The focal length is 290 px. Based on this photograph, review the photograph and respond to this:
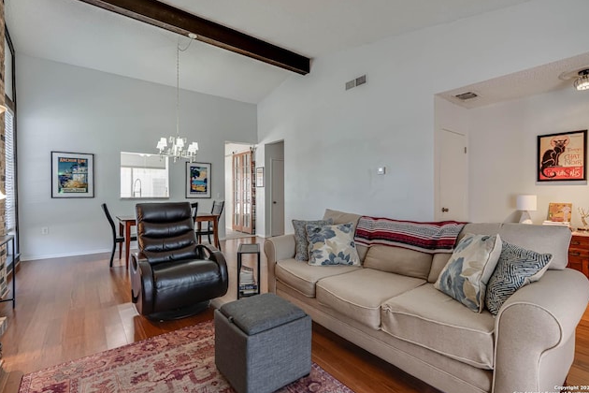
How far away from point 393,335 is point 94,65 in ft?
19.8

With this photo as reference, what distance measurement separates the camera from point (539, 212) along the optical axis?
3.53 metres

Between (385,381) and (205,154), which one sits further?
(205,154)

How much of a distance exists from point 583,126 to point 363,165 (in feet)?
8.11

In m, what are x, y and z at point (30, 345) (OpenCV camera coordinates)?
(-1.99, 1.12, 2.15)

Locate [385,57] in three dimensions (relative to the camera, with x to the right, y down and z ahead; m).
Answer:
(1.24, -1.90, 3.91)

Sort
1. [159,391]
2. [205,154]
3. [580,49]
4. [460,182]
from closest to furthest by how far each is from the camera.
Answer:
[159,391] → [580,49] → [460,182] → [205,154]

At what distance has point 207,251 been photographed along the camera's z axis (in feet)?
10.1

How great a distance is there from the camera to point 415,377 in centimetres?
172

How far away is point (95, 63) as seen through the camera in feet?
16.1

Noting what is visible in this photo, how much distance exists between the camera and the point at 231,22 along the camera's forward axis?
12.5 feet

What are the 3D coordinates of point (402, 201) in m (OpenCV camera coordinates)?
(1.42, 0.07, 3.76)

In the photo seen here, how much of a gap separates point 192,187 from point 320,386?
5.23 metres

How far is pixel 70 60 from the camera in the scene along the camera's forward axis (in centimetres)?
476

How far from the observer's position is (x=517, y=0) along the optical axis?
2692 mm

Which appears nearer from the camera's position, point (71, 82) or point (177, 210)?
point (177, 210)

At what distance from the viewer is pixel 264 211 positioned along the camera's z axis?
274 inches

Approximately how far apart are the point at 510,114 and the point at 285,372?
4087 millimetres

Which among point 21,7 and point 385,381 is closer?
point 385,381

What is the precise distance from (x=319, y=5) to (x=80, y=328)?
403 cm

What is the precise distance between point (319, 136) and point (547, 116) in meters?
3.06

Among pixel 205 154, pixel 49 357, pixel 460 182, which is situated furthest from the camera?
pixel 205 154

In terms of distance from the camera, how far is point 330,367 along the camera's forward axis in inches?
75.0
